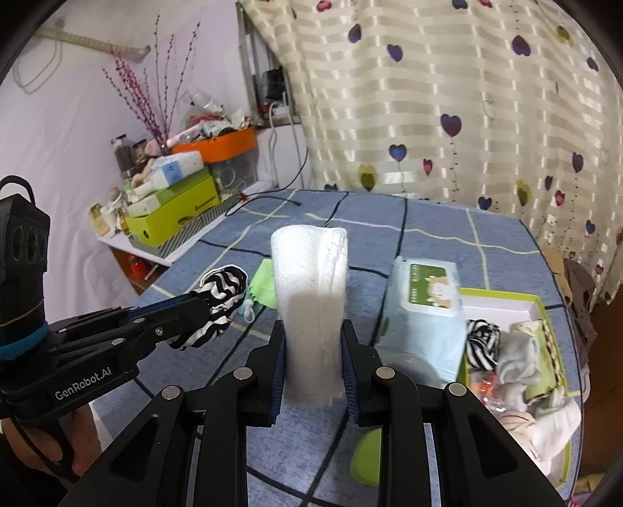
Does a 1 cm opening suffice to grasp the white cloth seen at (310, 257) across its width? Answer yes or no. no
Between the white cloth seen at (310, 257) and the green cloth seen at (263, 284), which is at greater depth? Comparing the white cloth seen at (310, 257) with the green cloth seen at (263, 284), the object at greater depth is the green cloth.
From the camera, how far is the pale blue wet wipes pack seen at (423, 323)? From where the picture was taken, the pale blue wet wipes pack seen at (423, 323) is about 21.2 cm away.
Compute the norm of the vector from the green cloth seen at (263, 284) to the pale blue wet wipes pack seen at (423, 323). Going straight from the green cloth seen at (263, 284) to the pale blue wet wipes pack seen at (423, 323) covers 24.4 cm.
